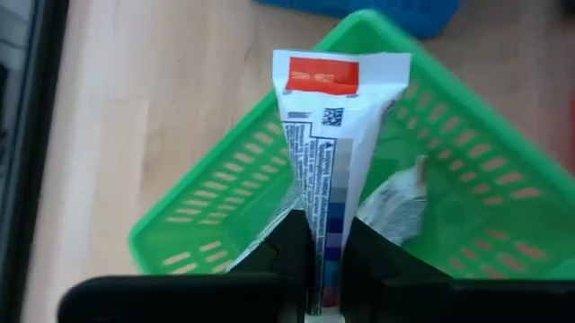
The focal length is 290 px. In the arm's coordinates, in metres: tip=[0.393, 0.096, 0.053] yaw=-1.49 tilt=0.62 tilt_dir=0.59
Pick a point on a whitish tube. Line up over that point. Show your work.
Whitish tube: at (328, 153)
Going straight down, the gripper lands at: (341, 215)
Gap right in the image: about 0.012 m (as if seen from straight overhead; perspective puts the point's pixel left of the landing spot)
Gap up in the image: about 0.015 m
Image right, in the arm's axes = (cos(yaw), sin(yaw)) = (cos(-1.49), sin(-1.49)) = (0.081, -0.997)
Image up, in the arm's axes = (-sin(yaw), cos(yaw)) = (0.997, 0.081)
Move = gap right * image right + gap up * image up = 0.012 * (0.081, -0.997) + 0.015 * (0.997, 0.081) = (0.016, -0.011) m
Target = tip + move = (0.393, 0.096) + (0.016, -0.011) = (0.409, 0.085) m
Distance to move = sqrt(0.016^2 + (-0.011)^2) = 0.019 m
Lined up already (within 0.02 m)? 0.019 < 0.02, so yes
